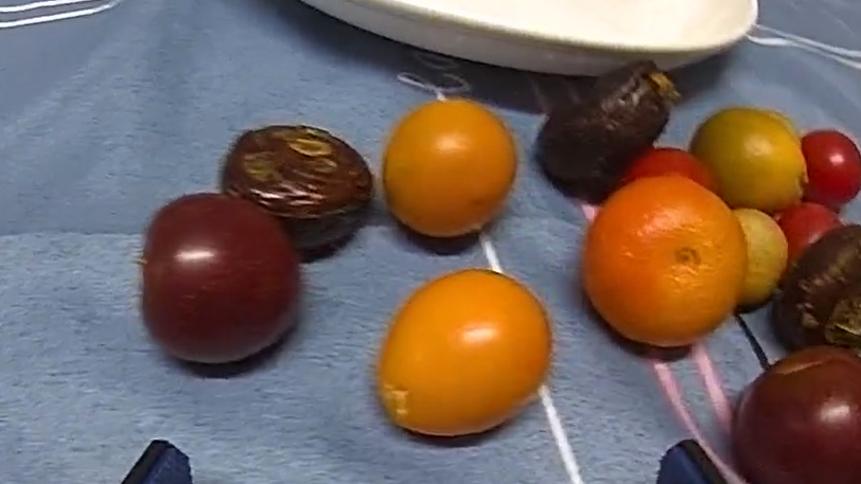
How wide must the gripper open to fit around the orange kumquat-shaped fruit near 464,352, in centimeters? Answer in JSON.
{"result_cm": 3.6}
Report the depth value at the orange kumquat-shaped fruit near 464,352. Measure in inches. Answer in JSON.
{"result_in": 5.1}
